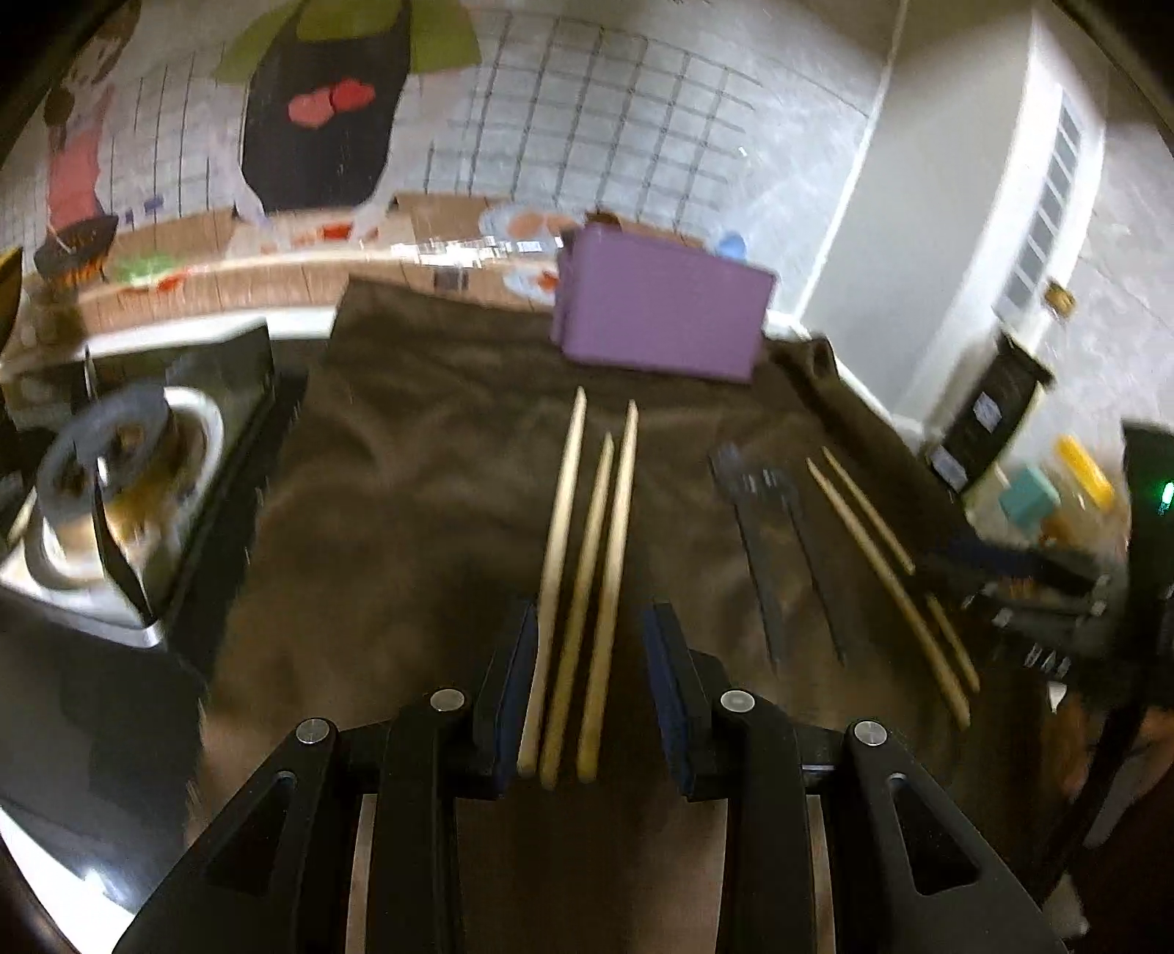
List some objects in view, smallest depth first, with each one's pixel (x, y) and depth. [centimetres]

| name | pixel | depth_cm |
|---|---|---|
| wooden chopstick | [552, 749] | 14.8 |
| wooden chopstick | [949, 684] | 19.8 |
| purple box | [626, 299] | 32.3 |

